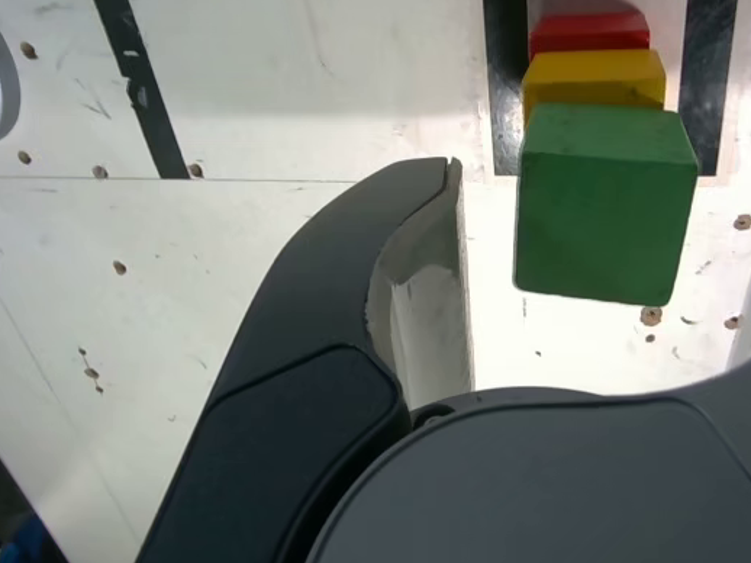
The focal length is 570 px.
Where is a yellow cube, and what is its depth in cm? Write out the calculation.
Pixel: (625, 79)
Opposite edges: (523, 90), (664, 72)
Size in pixels = sqrt((664 - 523)**2 + (90 - 72)**2) = 142 px
Physical size ~ 4.0 cm
Depth = focal length * physical size / size in pixels = 570 * 4.0 / 142 = 16.1 cm
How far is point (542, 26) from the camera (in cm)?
21.0
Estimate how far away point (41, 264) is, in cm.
37.4
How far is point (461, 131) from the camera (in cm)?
26.2
